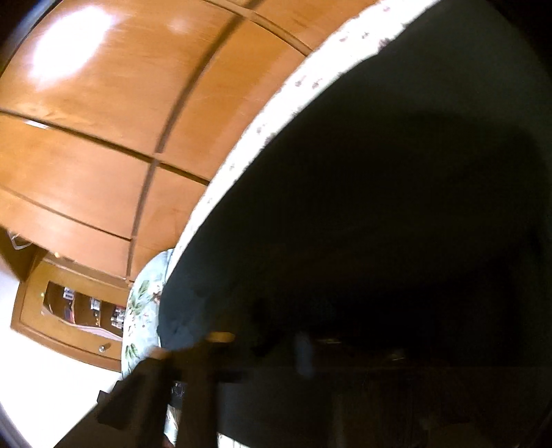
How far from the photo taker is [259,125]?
0.962 ft

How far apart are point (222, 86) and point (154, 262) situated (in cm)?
63.2

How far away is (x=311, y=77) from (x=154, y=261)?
74.6cm

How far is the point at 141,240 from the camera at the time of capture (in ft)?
2.183

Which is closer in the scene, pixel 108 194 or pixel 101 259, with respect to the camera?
pixel 108 194

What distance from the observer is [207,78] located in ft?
0.962

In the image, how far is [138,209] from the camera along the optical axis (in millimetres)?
548

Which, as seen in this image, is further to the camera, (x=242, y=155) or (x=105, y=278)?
(x=105, y=278)

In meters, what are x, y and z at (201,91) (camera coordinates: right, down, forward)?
(-0.138, -0.275, 0.312)

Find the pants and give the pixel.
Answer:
(380,206)

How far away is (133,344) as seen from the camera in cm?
51.4

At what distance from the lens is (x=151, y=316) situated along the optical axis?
0.567 m

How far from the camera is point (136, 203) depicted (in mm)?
526

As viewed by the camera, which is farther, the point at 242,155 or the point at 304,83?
the point at 242,155

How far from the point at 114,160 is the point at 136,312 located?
503 mm

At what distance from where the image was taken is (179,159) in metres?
0.439

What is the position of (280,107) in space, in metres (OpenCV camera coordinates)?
(0.008, -0.175, 0.249)

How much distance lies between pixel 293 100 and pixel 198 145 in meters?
0.275
